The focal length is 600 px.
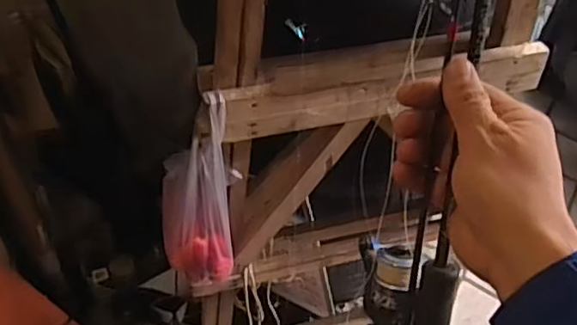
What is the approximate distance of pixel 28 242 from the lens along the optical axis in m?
1.37

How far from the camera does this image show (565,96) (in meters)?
2.34

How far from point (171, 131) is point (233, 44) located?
755 millimetres

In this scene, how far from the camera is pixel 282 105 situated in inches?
36.01

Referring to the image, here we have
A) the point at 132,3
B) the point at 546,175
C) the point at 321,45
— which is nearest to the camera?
the point at 546,175

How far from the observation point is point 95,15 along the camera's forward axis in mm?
1324

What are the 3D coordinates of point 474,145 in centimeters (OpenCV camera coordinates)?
(11.0, -1.0, 35.6)

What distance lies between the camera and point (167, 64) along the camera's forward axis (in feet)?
4.87

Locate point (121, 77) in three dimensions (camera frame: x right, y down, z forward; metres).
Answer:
(-0.399, -0.202, 1.436)

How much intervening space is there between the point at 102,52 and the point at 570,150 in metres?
1.74

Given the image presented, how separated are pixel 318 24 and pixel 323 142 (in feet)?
0.67

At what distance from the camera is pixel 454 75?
0.39 m

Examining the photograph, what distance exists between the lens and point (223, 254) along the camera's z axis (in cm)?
103.5

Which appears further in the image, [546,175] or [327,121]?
[327,121]

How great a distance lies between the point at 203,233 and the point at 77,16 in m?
0.61

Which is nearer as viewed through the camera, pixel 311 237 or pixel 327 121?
pixel 327 121

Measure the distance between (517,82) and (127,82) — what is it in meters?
0.88

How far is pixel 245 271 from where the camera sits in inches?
45.30

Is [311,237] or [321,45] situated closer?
[321,45]

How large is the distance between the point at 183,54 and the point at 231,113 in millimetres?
654

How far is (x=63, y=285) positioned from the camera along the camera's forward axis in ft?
4.89

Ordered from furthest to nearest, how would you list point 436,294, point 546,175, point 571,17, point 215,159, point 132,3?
1. point 571,17
2. point 132,3
3. point 215,159
4. point 436,294
5. point 546,175

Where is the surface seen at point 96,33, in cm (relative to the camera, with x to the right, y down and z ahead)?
(-42.9, -28.9, 134.4)
